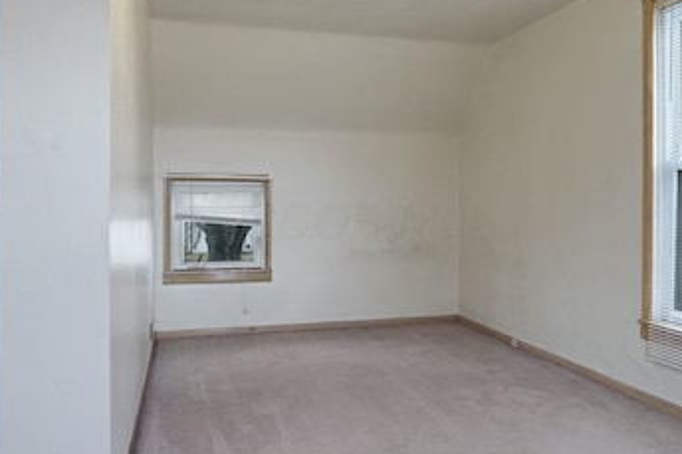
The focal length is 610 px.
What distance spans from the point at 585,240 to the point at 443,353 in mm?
1431

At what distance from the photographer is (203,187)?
18.2 feet

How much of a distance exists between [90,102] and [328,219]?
3828mm

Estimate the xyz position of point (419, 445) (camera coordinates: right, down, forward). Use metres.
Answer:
(0.38, 1.04, 2.91)

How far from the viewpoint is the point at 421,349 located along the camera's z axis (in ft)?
16.0

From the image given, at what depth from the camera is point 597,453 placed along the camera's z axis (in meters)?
2.78

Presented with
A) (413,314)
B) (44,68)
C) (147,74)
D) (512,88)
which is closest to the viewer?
(44,68)

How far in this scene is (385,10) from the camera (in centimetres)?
427

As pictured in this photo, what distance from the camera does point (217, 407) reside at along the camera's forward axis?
11.5 feet

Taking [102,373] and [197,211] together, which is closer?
[102,373]

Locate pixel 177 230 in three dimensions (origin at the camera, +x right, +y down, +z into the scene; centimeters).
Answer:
(-144, 3, 548)

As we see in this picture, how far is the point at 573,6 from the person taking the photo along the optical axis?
4.06 metres

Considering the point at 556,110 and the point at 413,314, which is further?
the point at 413,314

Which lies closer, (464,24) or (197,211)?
(464,24)

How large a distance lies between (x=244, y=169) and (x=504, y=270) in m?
2.47

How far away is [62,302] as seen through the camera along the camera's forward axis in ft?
6.64

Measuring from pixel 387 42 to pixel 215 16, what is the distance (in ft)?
4.53

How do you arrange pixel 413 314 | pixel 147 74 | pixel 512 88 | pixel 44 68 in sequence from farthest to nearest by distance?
1. pixel 413 314
2. pixel 512 88
3. pixel 147 74
4. pixel 44 68

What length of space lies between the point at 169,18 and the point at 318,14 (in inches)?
43.4

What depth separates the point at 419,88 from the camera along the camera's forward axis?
212 inches

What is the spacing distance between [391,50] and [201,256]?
2477 millimetres

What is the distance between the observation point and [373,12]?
4.32 metres

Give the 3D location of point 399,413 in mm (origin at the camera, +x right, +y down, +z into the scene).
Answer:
(329, 1029, 3375)
